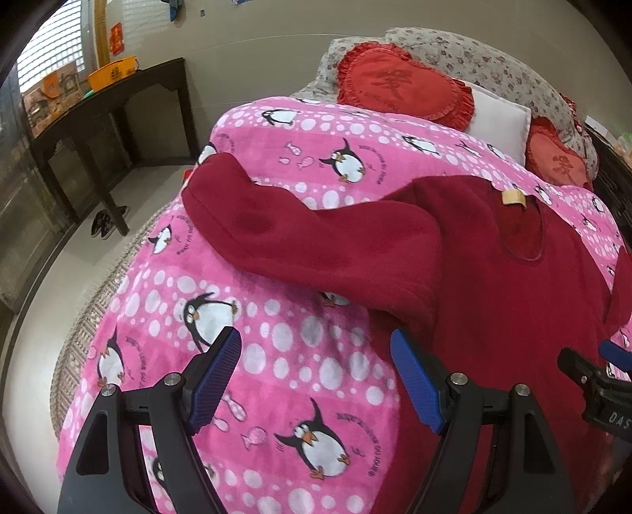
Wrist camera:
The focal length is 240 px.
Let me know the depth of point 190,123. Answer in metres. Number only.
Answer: 1.283
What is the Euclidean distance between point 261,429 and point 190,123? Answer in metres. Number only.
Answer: 1.767
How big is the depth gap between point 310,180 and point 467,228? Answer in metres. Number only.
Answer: 0.046
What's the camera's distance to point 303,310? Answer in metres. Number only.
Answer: 0.197
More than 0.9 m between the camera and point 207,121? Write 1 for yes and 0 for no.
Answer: 1
